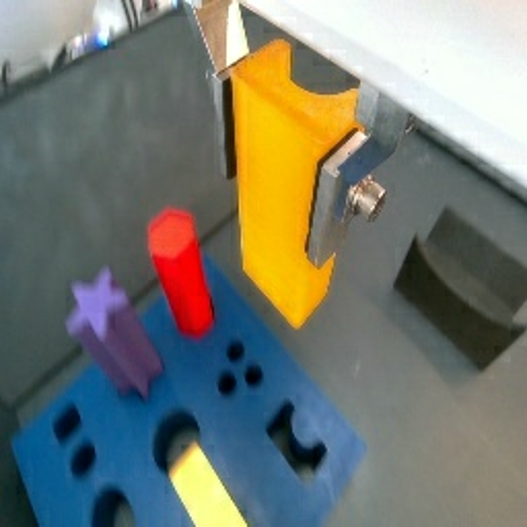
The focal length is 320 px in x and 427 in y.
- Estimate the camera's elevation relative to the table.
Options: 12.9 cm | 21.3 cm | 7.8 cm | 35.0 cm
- 35.0 cm
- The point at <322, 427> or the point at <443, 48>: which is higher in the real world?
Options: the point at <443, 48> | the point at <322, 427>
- the point at <443, 48>
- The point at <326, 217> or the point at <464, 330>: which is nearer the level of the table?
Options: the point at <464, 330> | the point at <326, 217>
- the point at <464, 330>
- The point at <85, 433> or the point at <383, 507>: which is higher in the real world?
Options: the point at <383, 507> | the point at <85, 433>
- the point at <85, 433>
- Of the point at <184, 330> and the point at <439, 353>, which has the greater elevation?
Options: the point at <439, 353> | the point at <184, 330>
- the point at <184, 330>
